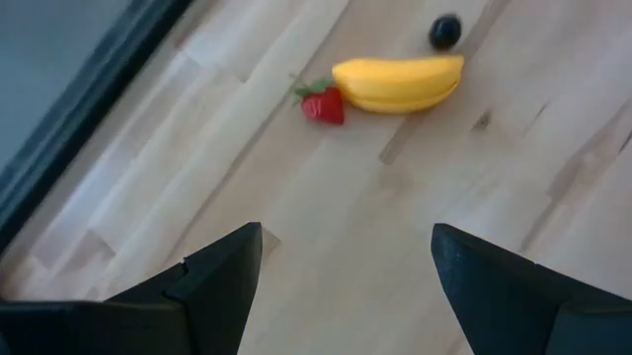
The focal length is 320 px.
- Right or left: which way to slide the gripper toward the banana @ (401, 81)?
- The side of the gripper that the banana @ (401, 81) is on is the right.
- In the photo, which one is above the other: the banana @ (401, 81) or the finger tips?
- In the photo, the banana @ (401, 81) is above the finger tips.
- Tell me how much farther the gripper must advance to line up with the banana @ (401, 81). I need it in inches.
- The approach-axis offset between the TCP and the banana @ (401, 81) is 5.3 in.
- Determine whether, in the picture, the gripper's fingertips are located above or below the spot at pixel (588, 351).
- In the picture, the gripper's fingertips are above the spot at pixel (588, 351).
